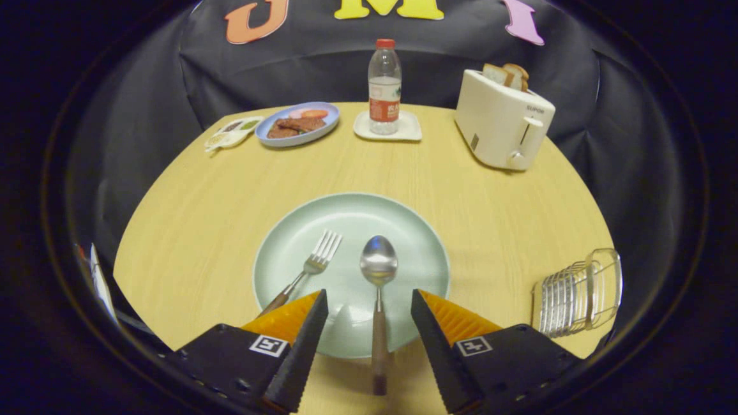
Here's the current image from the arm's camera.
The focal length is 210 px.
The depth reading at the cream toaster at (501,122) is 24.4 cm.
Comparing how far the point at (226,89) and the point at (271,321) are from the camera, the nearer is the point at (271,321).
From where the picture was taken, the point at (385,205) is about 24.6 cm away.
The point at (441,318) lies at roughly 9.7 cm from the camera.
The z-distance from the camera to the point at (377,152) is 35.7 cm.
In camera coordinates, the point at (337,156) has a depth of 35.7 cm.
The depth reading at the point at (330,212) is 25.5 cm.
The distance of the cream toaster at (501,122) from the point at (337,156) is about 28.9 cm.
